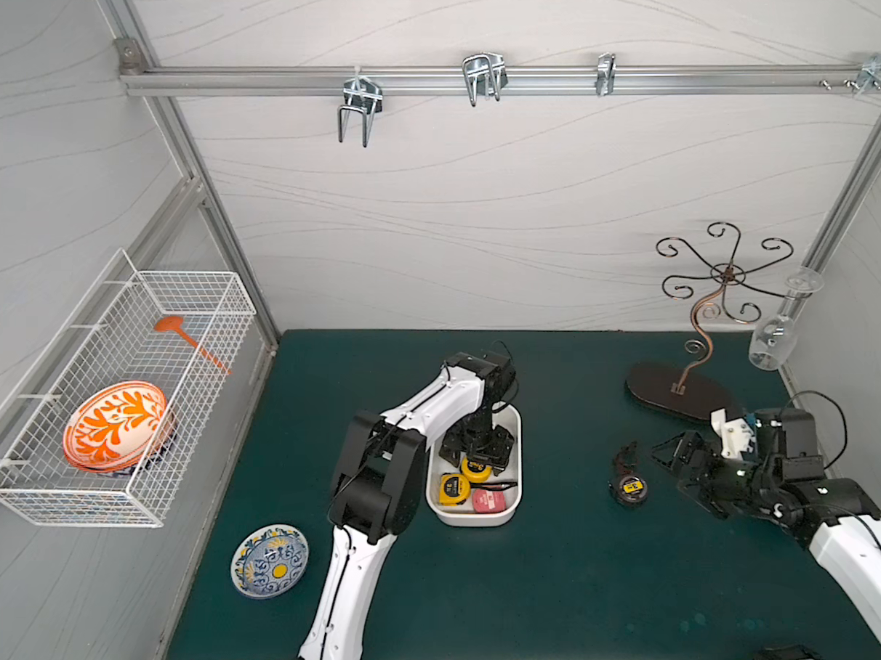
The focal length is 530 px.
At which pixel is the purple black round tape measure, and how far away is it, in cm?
(633, 487), 94.4 cm
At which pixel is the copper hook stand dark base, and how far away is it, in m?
(690, 388), 1.109 m
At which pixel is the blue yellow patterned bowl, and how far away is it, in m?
(274, 557), 0.885 m
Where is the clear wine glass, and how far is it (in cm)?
(771, 340), 90.5 cm
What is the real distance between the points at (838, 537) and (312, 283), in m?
1.042
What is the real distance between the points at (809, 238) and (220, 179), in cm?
114.6
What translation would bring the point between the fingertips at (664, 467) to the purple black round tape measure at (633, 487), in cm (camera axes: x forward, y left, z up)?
13.8, 1.4, -5.7
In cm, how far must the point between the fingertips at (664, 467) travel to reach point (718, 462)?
10.5
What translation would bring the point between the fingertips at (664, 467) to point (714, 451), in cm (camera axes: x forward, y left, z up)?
-9.5, -3.8, 3.7
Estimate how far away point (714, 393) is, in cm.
110.8
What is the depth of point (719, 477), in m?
0.699
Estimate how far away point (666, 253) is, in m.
0.918
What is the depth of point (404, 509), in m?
0.600
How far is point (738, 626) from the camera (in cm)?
83.0
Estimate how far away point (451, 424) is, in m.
0.703
